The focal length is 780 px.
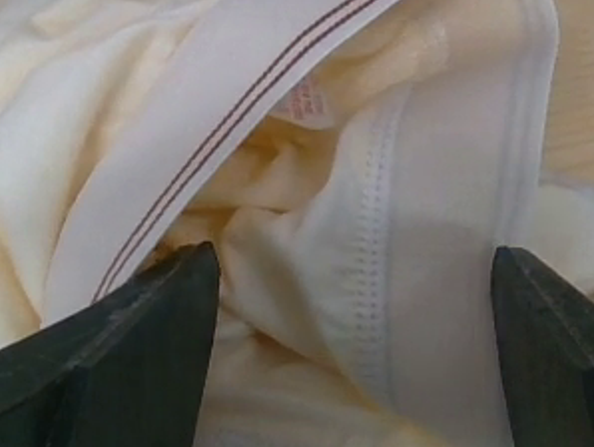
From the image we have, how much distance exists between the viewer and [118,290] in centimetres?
12.2

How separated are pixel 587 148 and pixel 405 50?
0.11 meters

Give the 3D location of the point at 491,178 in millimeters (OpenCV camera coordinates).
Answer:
(37, -8, 143)

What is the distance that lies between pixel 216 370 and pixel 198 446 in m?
0.01

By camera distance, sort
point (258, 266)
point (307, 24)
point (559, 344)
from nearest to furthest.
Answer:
point (559, 344) < point (307, 24) < point (258, 266)

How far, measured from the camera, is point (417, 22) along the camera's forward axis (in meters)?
0.15

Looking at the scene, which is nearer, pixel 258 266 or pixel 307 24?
pixel 307 24

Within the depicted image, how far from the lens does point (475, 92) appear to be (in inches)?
5.70

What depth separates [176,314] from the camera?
12.7 cm

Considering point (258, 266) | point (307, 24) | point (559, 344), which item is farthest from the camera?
point (258, 266)

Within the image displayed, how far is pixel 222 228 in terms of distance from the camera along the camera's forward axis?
154 millimetres

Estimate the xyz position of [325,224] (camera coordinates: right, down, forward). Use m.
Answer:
(0.005, 0.000, 0.141)

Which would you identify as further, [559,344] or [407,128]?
[407,128]

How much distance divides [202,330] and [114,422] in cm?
4.4

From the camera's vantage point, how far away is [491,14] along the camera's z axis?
148 mm

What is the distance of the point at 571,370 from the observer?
0.09 m

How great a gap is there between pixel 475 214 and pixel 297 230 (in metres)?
0.03

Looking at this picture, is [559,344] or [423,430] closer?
[559,344]

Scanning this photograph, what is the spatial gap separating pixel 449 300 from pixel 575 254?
37 millimetres

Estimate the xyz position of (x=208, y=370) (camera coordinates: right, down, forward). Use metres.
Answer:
(-0.017, 0.028, 0.154)

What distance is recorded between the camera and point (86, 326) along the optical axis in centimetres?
10.6

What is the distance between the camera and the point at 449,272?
0.14 metres

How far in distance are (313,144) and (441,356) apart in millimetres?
47
